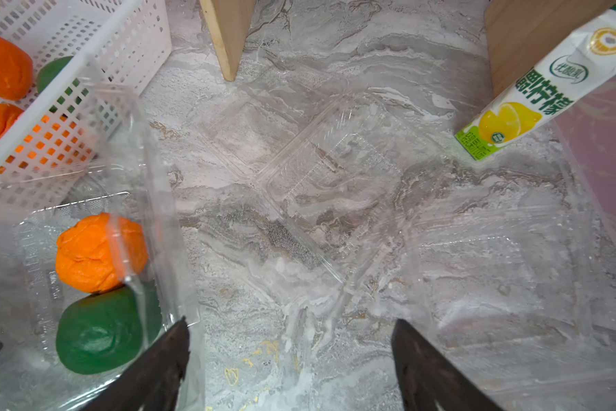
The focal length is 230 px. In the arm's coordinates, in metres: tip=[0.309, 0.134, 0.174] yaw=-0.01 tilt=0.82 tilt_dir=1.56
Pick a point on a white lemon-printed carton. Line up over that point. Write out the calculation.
White lemon-printed carton: pixel (528, 95)
Going straight down, the gripper lands at: (287, 310)
Offset right in the picture ≈ 0.230 m
Offset up in the picture ≈ 0.184 m
Picture right, in the arm's axes = (cos(yaw), sin(yaw)) = (cos(-0.01), sin(-0.01)) = (1.000, -0.010)
Picture up, in the arm's axes = (-sin(yaw), cos(yaw)) = (0.010, 1.000)
Move = offset right × picture right + offset up × picture up = 0.230 × (1.000, -0.010) + 0.184 × (0.010, 1.000) = (0.232, 0.182) m
New position = tip + move = (0.309, 0.134) + (0.232, 0.182) = (0.541, 0.316) m
Length of the move = √(0.232² + 0.182²) = 0.295 m
Lined up before moving (within 0.02 m)? 0.295 ≥ 0.02, so no
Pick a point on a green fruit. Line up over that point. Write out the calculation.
Green fruit: pixel (100, 329)
Going straight down, the gripper lands at: (287, 310)
Offset right in the picture ≈ -0.153 m
Offset up in the picture ≈ -0.013 m
Picture right, in the arm's axes = (cos(yaw), sin(yaw)) = (cos(-0.01), sin(-0.01)) = (1.000, -0.010)
Picture up, in the arm's axes = (-sin(yaw), cos(yaw)) = (0.010, 1.000)
Move = offset right × picture right + offset up × picture up = -0.153 × (1.000, -0.010) + (-0.013) × (0.010, 1.000) = (-0.153, -0.011) m
New position = tip + move = (0.309, 0.134) + (-0.153, -0.011) = (0.156, 0.123) m
Length of the move = √((-0.153)² + (-0.011)²) = 0.153 m
Lined up before moving (within 0.02 m)? 0.153 ≥ 0.02, so no
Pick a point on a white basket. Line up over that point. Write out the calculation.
White basket: pixel (116, 33)
Going straight down, the gripper lands at: (287, 310)
Offset right in the picture ≈ -0.177 m
Offset up in the picture ≈ 0.245 m
Picture right, in the arm's axes = (cos(yaw), sin(yaw)) = (cos(-0.01), sin(-0.01)) = (1.000, -0.010)
Picture up, in the arm's axes = (-sin(yaw), cos(yaw)) = (0.010, 1.000)
Move = offset right × picture right + offset up × picture up = -0.177 × (1.000, -0.010) + 0.245 × (0.010, 1.000) = (-0.175, 0.247) m
New position = tip + move = (0.309, 0.134) + (-0.175, 0.247) = (0.134, 0.381) m
Length of the move = √((-0.175)² + 0.247²) = 0.303 m
Lined up before moving (within 0.02 m)? 0.303 ≥ 0.02, so no
